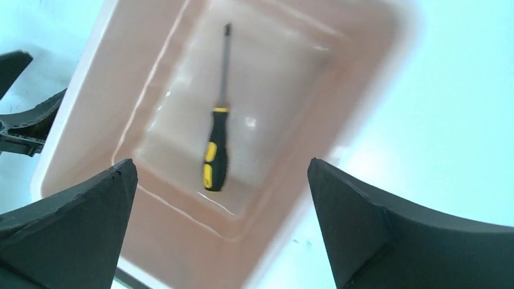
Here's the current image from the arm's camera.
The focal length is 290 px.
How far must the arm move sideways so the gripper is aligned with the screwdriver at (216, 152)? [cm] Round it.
1 centimeter to the left.

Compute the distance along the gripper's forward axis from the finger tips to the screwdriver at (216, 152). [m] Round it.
Approx. 0.13 meters.

